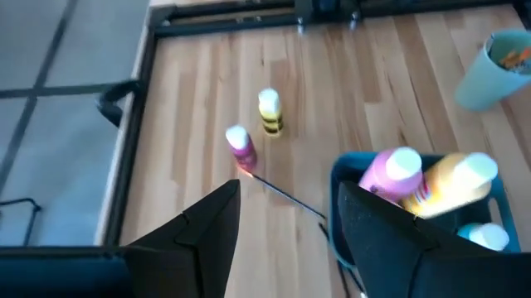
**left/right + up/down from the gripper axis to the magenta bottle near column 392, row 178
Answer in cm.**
It's 11.2 centimetres to the right and 6.0 centimetres down in the gripper's frame.

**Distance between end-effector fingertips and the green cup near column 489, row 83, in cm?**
42.7 centimetres.

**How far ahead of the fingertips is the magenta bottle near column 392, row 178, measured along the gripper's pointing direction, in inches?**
It's 5.6 inches.

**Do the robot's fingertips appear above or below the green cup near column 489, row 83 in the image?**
The robot's fingertips appear below the green cup near column 489, row 83 in the image.

